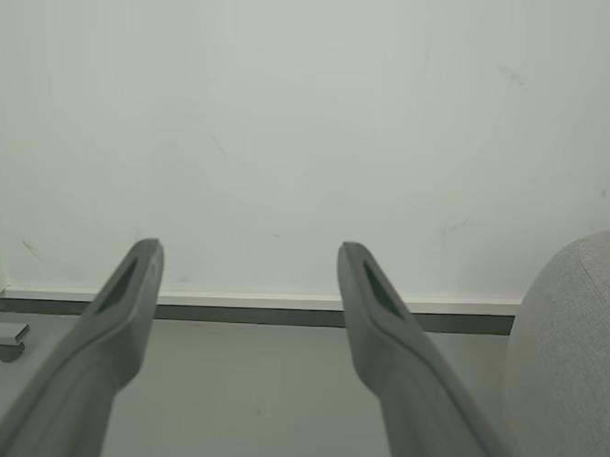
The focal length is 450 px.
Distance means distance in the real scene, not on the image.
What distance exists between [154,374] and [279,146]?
0.461 meters

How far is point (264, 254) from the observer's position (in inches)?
31.55

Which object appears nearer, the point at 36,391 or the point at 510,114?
the point at 36,391

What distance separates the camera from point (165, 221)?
0.802 metres

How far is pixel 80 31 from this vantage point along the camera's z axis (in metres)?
0.657

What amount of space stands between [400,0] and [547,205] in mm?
359

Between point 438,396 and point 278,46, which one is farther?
point 278,46

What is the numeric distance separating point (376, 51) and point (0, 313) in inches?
37.84

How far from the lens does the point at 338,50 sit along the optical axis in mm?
620

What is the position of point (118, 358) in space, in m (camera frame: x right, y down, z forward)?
(-0.036, 0.025, 0.082)

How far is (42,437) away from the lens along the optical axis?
0.060 m

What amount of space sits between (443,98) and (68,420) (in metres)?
0.642

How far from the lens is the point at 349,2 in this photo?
1.934 feet

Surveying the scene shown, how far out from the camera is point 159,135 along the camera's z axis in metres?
0.721

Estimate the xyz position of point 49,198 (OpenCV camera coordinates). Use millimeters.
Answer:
(-496, -58, 819)

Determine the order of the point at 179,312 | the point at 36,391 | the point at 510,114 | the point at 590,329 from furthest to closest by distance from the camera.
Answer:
the point at 179,312 → the point at 510,114 → the point at 590,329 → the point at 36,391

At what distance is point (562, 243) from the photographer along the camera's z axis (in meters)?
0.707

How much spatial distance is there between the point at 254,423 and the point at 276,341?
0.593ft

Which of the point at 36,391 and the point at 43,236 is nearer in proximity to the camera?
the point at 36,391

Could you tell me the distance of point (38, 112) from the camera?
73.5cm

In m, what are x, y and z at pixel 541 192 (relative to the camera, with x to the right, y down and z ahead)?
(0.335, -0.052, 0.673)

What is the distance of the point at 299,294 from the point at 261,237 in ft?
0.435

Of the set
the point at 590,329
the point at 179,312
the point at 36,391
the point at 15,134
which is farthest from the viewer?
the point at 179,312
